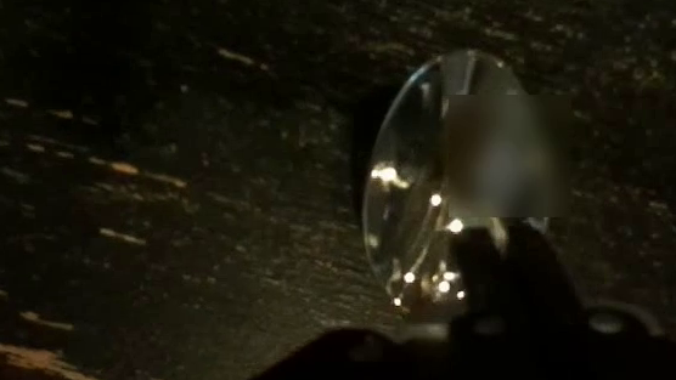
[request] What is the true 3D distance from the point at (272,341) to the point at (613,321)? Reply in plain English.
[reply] I'd say 10.4 centimeters.
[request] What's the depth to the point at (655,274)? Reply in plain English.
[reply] Roughly 22.1 centimeters.
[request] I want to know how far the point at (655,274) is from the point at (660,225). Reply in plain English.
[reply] roughly 1.3 centimeters
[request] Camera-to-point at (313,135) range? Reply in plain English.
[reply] Looks like 20.4 centimeters.
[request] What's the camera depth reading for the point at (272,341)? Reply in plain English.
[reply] I'd say 21.5 centimeters.
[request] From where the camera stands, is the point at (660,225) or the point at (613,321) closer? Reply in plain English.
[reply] It's the point at (613,321).
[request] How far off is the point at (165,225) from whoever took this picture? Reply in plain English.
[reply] Somewhere near 20.6 centimeters.
